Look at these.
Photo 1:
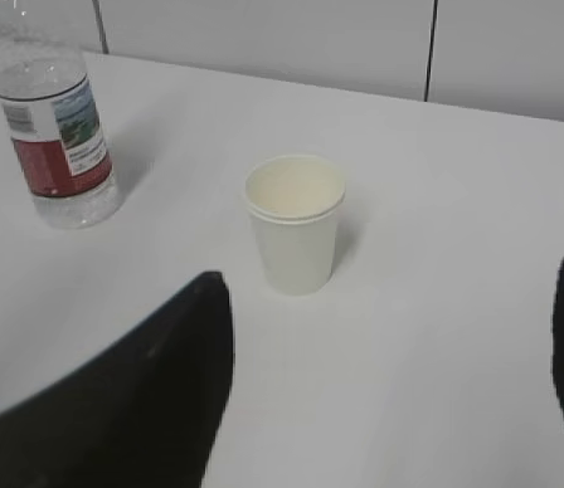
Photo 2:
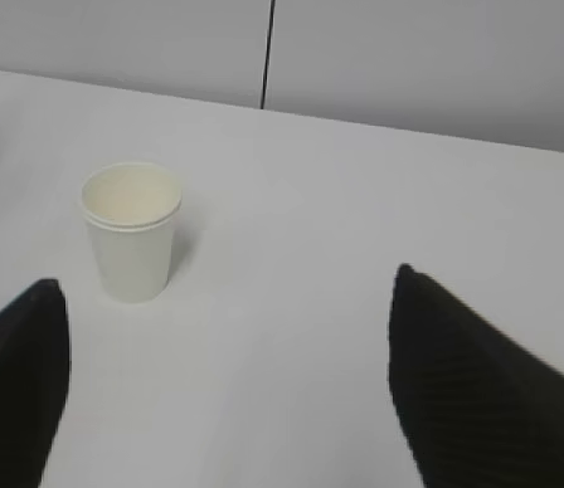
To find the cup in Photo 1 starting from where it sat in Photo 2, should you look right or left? Right.
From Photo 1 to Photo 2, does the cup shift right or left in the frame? Left.
